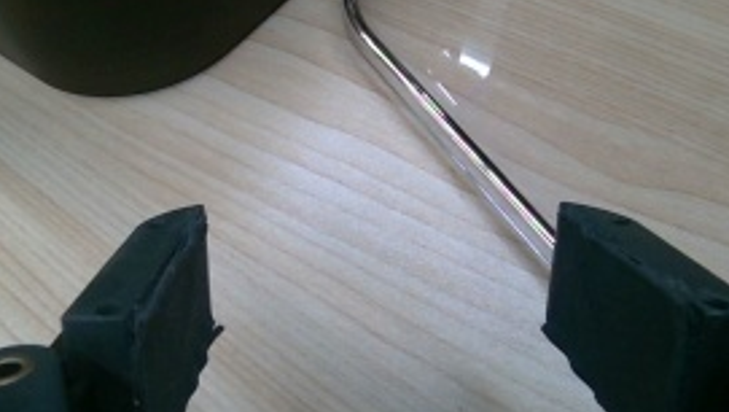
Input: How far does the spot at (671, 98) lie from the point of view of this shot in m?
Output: About 0.165 m.
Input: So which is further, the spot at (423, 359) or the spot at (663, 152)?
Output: The spot at (663, 152).
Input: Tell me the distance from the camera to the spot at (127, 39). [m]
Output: About 0.151 m.
